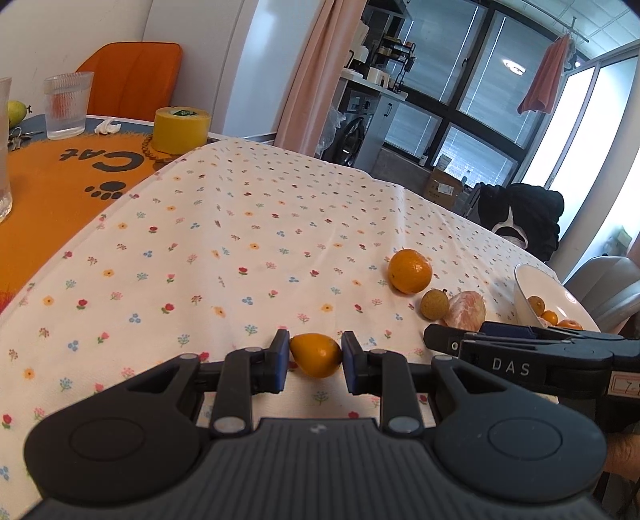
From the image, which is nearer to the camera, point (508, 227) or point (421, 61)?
point (508, 227)

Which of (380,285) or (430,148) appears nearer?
(380,285)

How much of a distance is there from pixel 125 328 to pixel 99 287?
3.7 centimetres

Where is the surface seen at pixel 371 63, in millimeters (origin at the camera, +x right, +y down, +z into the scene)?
(505, -1880, 2238)

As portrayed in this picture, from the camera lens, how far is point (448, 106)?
2218 millimetres

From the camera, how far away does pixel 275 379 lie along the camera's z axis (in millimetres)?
102

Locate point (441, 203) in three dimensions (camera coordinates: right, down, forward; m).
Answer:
(1.037, -0.530, 2.294)

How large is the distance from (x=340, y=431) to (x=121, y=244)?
0.647ft

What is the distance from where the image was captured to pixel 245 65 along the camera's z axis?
70.0 centimetres

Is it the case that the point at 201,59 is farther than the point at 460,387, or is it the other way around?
the point at 201,59

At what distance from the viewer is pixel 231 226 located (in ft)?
0.795

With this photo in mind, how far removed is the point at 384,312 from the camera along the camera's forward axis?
0.725ft

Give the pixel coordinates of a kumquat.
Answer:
(316, 355)

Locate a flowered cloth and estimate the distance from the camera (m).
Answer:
(240, 240), 0.232 m

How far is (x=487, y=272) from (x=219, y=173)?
0.346 meters

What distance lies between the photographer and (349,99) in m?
1.426

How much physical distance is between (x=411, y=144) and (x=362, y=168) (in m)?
0.625

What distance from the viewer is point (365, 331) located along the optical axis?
198mm

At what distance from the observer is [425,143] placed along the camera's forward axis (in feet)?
8.198
